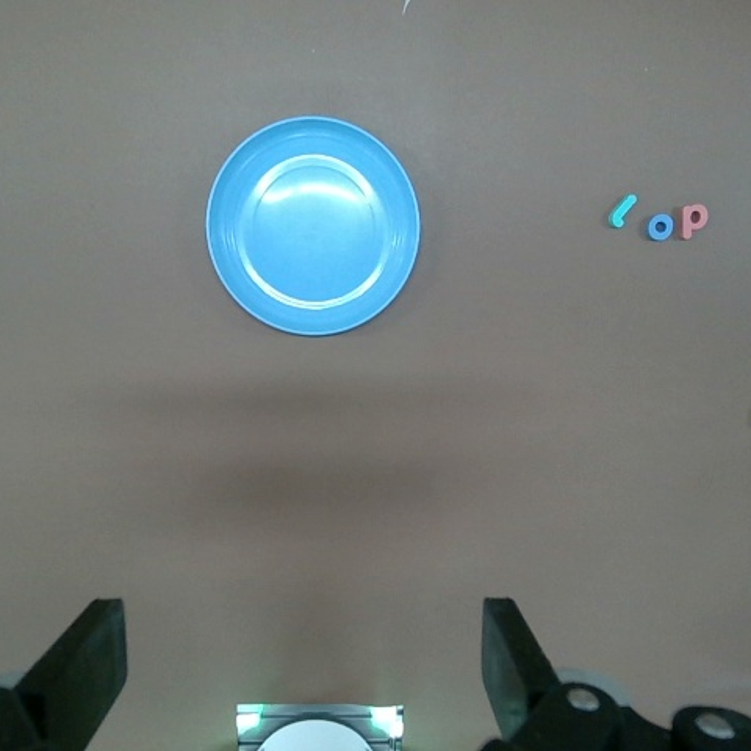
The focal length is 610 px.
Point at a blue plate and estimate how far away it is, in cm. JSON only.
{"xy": [313, 210], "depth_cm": 57.4}
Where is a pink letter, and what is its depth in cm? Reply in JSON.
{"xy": [689, 212], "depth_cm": 59.1}
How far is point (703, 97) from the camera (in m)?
0.574
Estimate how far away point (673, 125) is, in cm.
57.8
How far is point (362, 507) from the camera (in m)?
0.649
